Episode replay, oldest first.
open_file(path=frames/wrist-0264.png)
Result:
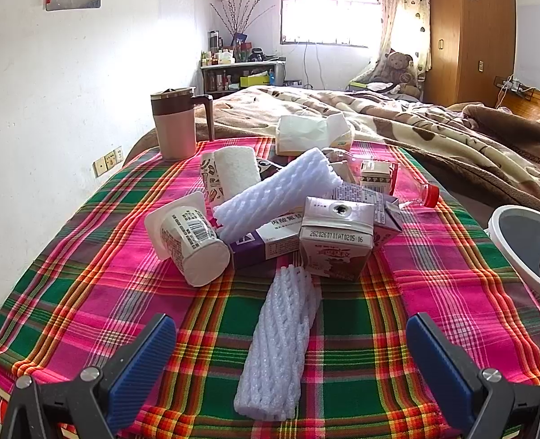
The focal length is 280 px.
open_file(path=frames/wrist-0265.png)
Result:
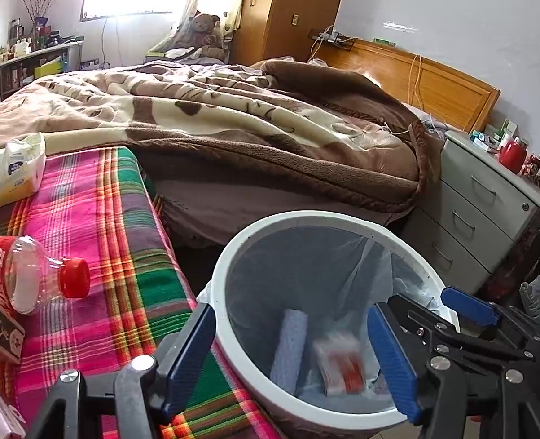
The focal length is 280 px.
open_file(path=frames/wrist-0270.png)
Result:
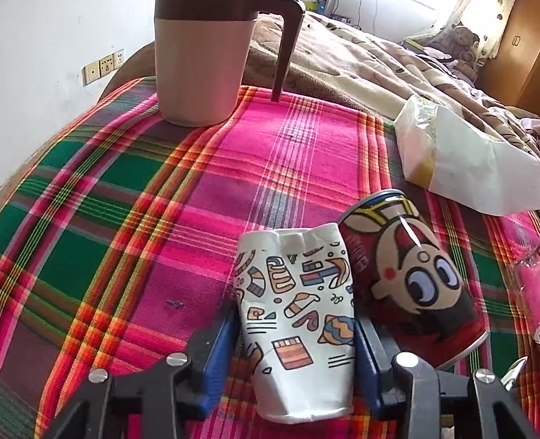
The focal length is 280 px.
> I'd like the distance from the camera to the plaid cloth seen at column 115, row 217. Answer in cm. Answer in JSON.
{"estimate_cm": 14.6}
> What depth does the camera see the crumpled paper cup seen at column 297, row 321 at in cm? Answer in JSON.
{"estimate_cm": 10.0}
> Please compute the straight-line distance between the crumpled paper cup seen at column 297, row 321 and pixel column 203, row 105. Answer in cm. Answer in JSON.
{"estimate_cm": 18.2}
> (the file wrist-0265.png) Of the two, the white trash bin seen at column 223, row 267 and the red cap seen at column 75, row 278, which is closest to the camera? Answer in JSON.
{"estimate": "red cap"}
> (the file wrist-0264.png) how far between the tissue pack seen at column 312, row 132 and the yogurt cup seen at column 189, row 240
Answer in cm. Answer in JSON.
{"estimate_cm": 33.4}
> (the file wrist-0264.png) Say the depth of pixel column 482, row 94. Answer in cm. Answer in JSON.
{"estimate_cm": 152.2}
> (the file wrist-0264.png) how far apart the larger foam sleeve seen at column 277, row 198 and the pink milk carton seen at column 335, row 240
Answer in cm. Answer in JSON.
{"estimate_cm": 6.0}
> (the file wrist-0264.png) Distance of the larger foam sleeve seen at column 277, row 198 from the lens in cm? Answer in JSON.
{"estimate_cm": 21.5}
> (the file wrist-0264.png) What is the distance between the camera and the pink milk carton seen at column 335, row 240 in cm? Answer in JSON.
{"estimate_cm": 18.0}
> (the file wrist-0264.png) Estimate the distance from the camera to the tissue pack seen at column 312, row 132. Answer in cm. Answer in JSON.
{"estimate_cm": 46.6}
